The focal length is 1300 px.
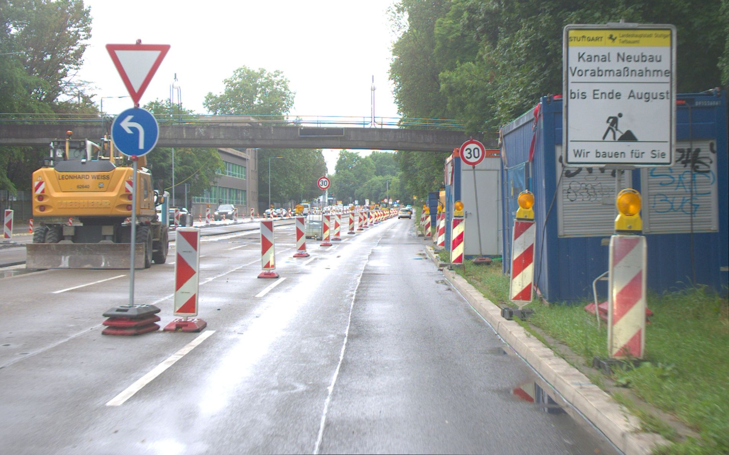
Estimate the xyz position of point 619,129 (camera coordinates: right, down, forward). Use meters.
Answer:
(2.91, -1.05, 14.72)

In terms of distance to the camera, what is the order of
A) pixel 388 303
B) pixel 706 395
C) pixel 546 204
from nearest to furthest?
pixel 706 395 → pixel 546 204 → pixel 388 303

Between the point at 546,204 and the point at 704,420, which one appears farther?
the point at 546,204

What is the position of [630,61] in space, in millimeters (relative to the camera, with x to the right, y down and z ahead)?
(3033, -1809, 14712)

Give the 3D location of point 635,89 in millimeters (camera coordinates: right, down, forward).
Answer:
(3088, -1499, 14698)

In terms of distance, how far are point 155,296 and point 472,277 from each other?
23.5ft

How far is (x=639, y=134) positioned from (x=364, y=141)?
56.2m

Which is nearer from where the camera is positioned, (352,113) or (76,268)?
(76,268)

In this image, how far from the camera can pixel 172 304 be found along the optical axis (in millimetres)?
19778

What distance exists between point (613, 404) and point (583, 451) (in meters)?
1.21

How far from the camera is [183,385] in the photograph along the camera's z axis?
36.4ft

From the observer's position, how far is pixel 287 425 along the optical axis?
9.26 meters

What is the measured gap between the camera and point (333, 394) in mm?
10776

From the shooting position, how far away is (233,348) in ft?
45.7

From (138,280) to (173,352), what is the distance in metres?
12.3

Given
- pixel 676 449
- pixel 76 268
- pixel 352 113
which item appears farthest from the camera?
pixel 352 113

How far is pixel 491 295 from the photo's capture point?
20.7 m

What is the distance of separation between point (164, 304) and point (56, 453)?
461 inches

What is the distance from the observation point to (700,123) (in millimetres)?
17134

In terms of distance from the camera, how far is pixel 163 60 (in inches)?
611

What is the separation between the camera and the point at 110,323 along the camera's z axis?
16716 millimetres

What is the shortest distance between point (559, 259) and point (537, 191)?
2.03m

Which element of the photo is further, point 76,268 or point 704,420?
point 76,268
